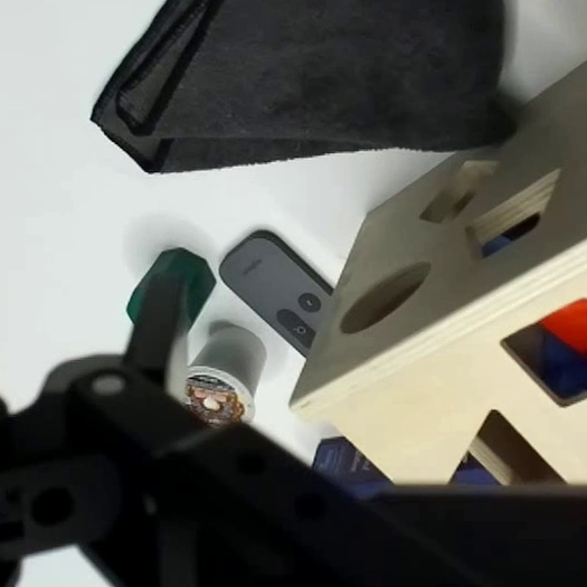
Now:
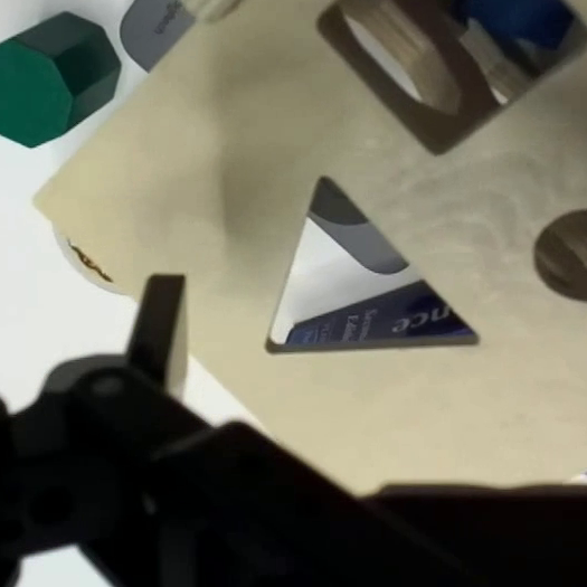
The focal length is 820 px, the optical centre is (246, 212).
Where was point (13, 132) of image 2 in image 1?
hidden
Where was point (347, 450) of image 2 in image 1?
hidden
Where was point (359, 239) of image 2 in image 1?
hidden
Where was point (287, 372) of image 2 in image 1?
hidden
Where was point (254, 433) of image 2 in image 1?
on the gripper
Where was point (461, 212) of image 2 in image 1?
hidden
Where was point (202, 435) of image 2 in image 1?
on the gripper
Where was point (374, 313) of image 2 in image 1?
hidden
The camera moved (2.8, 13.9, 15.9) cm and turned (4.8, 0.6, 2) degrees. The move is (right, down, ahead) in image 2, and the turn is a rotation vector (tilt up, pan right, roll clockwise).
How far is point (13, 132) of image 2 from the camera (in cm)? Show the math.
Match in image 1: hidden, so can't triangulate
Estimated depth ≈ 29.5 cm
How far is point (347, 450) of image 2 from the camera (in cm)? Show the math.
Match in image 1: hidden, so can't triangulate
Estimated depth ≈ 19.6 cm
